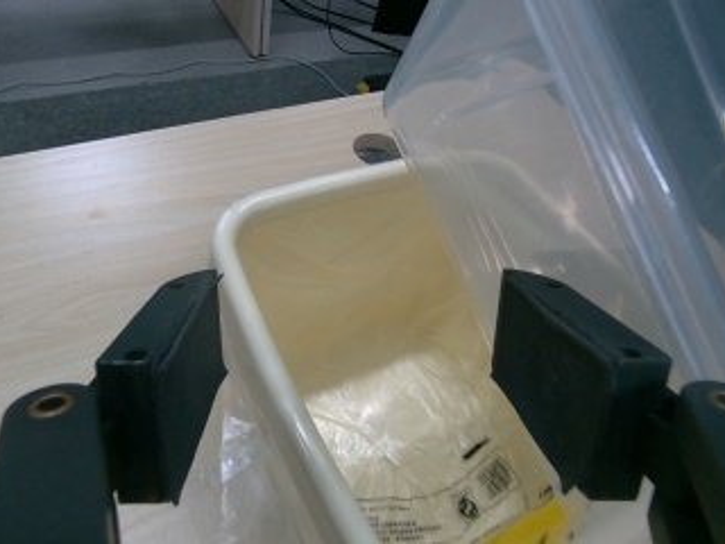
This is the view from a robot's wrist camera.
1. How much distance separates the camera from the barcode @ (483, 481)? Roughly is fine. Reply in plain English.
Maybe 29 cm.
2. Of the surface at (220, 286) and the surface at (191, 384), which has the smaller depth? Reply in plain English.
Going with the surface at (191, 384).
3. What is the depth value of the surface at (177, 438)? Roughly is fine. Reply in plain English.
I'd say 8 cm.
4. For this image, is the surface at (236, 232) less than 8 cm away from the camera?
no
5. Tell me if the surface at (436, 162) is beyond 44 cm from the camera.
no
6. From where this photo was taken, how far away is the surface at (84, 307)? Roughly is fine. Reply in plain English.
It's roughly 31 cm from the lens.
